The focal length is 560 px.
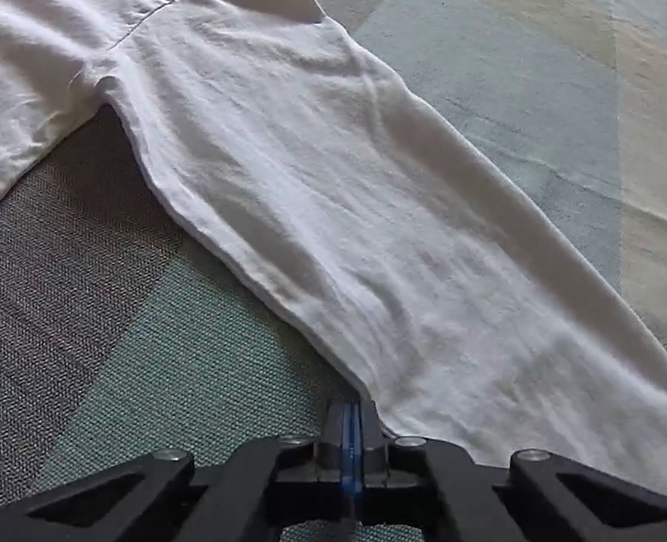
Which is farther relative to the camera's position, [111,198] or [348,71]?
[348,71]

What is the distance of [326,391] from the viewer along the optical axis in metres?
0.18

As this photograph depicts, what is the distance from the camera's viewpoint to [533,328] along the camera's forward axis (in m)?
0.21

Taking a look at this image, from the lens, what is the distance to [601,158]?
0.30 m

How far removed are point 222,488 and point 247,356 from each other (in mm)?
105

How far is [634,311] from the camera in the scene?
0.756ft

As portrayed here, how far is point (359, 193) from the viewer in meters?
0.23

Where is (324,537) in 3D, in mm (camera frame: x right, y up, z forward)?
(-3, -70, 136)

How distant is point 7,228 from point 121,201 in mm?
47

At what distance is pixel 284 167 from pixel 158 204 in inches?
2.13

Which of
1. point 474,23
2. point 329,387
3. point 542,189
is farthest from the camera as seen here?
point 474,23

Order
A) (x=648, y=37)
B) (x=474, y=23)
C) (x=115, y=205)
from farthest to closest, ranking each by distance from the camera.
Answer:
1. (x=648, y=37)
2. (x=474, y=23)
3. (x=115, y=205)

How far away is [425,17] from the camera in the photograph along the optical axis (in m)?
0.34

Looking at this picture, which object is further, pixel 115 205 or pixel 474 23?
pixel 474 23

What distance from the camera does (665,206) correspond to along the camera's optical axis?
0.29m

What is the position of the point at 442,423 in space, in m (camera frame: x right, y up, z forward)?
(0.035, -0.049, 0.176)

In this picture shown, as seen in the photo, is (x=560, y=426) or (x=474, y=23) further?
(x=474, y=23)

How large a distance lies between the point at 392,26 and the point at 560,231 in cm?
16.9

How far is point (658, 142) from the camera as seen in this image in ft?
1.09

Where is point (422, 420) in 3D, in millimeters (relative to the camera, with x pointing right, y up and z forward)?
(29, -48, 175)

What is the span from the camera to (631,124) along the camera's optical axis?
13.26 inches

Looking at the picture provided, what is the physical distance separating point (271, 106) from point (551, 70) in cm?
21.3

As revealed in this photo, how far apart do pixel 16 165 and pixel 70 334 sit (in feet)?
0.26
